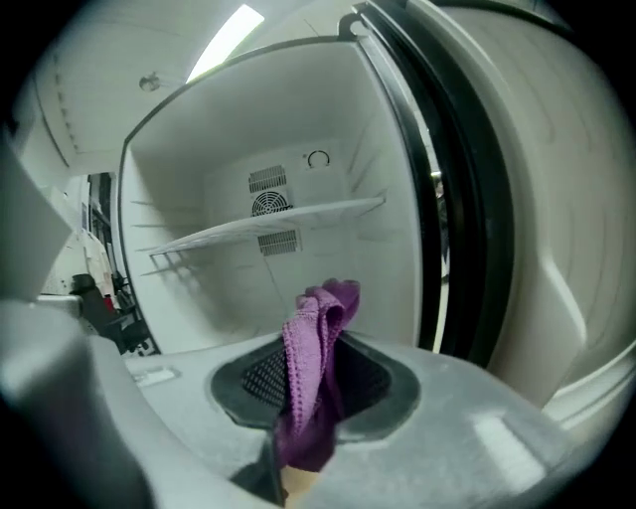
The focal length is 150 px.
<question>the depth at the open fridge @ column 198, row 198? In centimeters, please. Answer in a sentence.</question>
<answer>The open fridge @ column 198, row 198 lies at roughly 28.9 cm from the camera.</answer>
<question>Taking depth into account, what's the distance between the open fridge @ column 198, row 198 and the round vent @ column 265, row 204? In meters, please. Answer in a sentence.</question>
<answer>Measured point to point, the open fridge @ column 198, row 198 and the round vent @ column 265, row 204 are 0.177 m apart.</answer>
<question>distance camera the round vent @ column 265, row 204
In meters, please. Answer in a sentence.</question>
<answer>The distance between the lens and the round vent @ column 265, row 204 is 0.303 m.</answer>
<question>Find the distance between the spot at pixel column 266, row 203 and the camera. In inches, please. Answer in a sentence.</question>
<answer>In this image, the depth of the spot at pixel column 266, row 203 is roughly 11.9 in.</answer>
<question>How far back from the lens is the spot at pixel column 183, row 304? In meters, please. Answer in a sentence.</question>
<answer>The camera sees the spot at pixel column 183, row 304 at a depth of 0.222 m.</answer>
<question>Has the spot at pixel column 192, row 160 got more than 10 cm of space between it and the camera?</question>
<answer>Yes.</answer>
